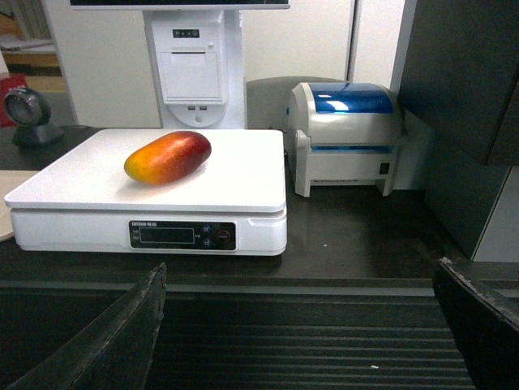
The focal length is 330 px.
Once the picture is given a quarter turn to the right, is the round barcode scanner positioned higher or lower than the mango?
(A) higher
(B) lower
A
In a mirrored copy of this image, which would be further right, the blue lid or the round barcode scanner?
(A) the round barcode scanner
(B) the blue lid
A
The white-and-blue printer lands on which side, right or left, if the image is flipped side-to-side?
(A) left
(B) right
A
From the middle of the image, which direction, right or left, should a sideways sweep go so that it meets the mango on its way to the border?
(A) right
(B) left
B
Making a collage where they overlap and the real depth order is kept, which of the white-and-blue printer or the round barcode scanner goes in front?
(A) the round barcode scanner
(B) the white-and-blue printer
B
